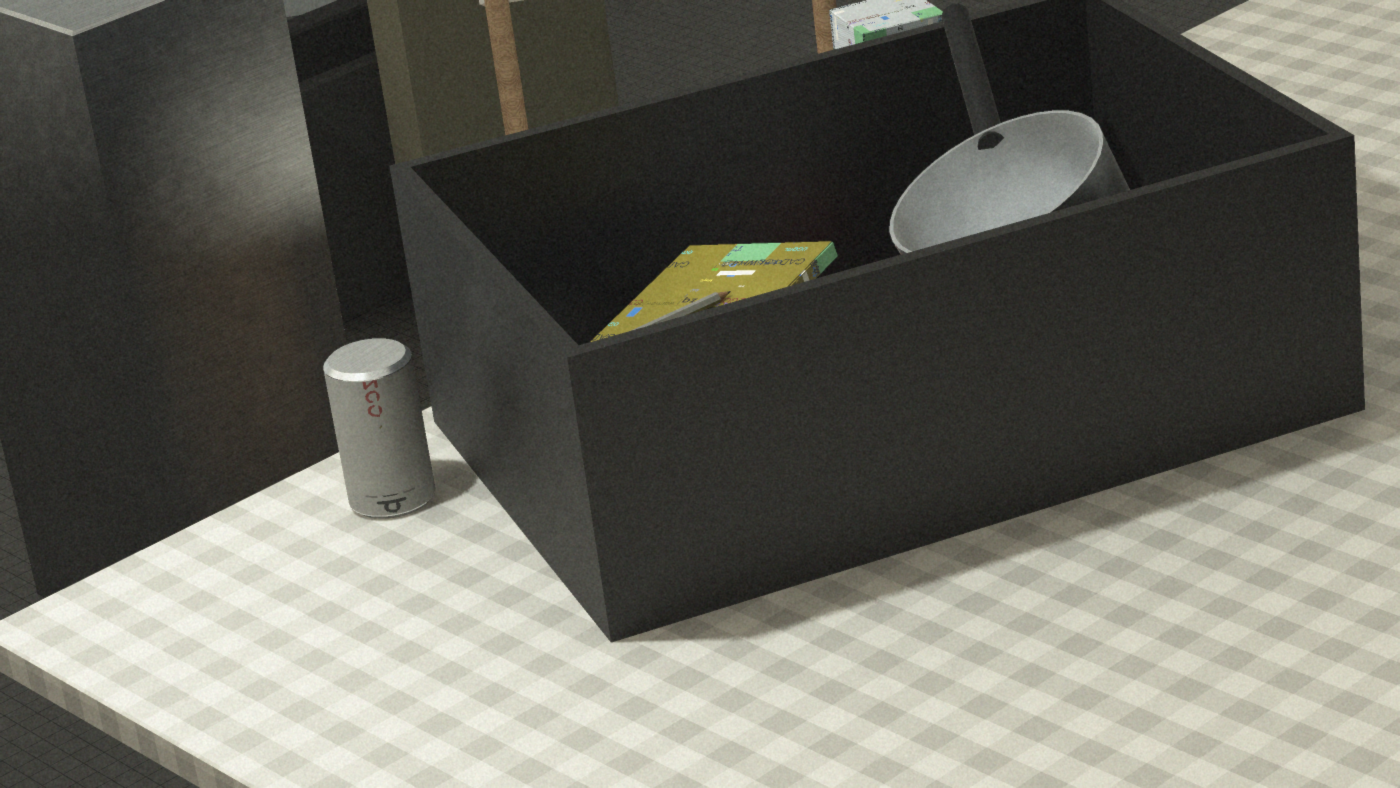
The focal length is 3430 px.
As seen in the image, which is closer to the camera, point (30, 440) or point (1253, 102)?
point (1253, 102)

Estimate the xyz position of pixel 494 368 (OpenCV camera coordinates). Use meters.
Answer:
(-0.148, -0.018, 2.466)

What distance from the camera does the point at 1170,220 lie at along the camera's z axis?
2406 millimetres

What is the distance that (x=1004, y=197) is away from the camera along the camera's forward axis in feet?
8.444

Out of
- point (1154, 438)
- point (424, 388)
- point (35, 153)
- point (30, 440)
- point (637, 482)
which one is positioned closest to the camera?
point (637, 482)

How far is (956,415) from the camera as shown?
2400 millimetres

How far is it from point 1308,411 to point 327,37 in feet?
8.115

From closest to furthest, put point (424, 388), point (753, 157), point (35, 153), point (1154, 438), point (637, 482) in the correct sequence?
point (637, 482) → point (1154, 438) → point (753, 157) → point (35, 153) → point (424, 388)

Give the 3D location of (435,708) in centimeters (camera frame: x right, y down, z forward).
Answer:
(-17.8, 21.2, 231.4)

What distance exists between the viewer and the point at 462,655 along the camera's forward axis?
7.785 ft

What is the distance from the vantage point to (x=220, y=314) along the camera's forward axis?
12.627ft

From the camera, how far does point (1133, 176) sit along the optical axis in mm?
2772

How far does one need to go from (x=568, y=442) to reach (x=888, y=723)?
29.4 cm

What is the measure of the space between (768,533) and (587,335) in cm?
38.7

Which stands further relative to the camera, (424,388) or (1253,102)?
(424,388)

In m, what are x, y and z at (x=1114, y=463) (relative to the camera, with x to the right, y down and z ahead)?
(0.298, 0.050, 2.467)

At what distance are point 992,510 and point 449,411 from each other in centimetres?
45.4

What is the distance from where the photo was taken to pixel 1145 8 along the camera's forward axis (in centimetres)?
558.8

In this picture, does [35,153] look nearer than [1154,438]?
No

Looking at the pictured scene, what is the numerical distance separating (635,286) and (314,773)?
59.8 centimetres

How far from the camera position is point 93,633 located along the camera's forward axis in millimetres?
2464

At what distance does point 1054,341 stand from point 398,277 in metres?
2.590

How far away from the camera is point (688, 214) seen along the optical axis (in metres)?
2.705
